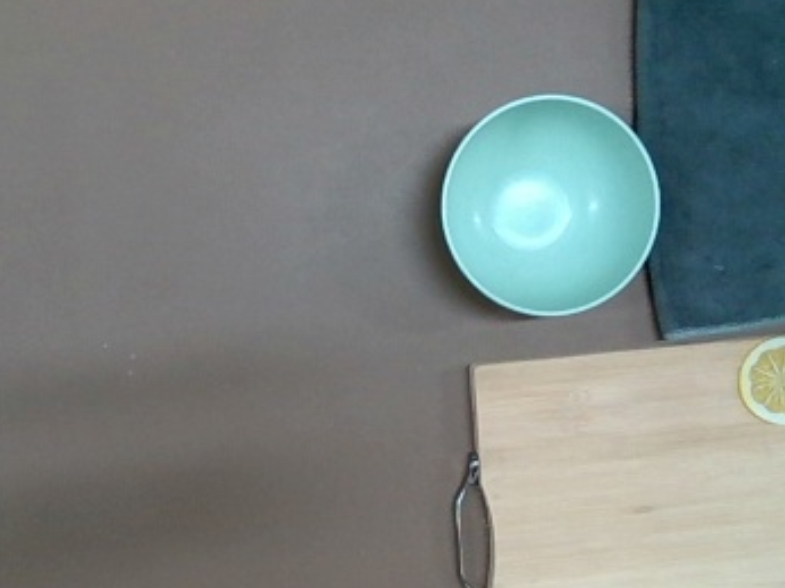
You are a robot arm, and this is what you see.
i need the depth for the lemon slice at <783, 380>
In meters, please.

Looks like 0.576 meters.

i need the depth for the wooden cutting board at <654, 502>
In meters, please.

Looks like 0.579 meters.

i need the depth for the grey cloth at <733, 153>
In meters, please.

Looks like 0.579 meters.

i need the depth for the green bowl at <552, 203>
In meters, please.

Looks like 0.572 meters.

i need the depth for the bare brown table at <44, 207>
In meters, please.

Looks like 0.575 meters.

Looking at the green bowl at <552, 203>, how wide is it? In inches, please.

5.2 inches

